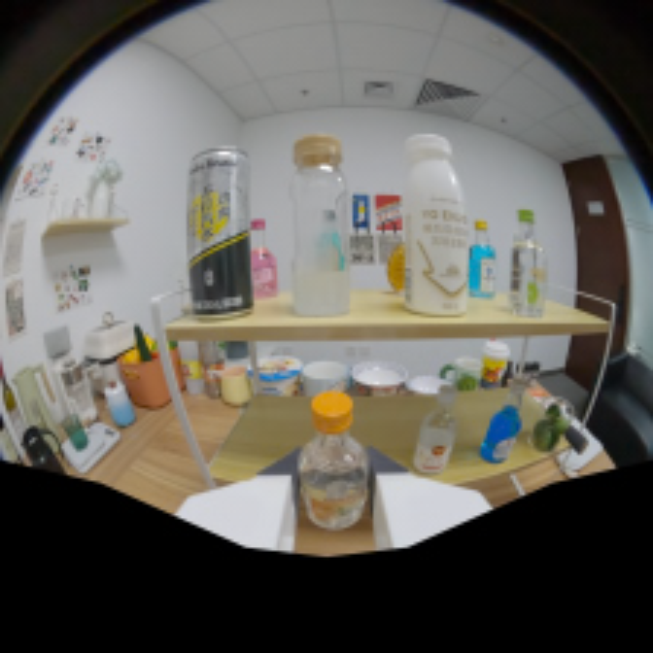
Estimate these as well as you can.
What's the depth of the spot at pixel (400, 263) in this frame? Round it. I'd say 0.28 metres.
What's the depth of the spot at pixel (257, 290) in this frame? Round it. I'd say 0.29 metres.
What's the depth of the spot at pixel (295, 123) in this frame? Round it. I'd say 1.65 metres.
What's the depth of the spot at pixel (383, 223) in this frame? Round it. I'd say 1.82 metres.
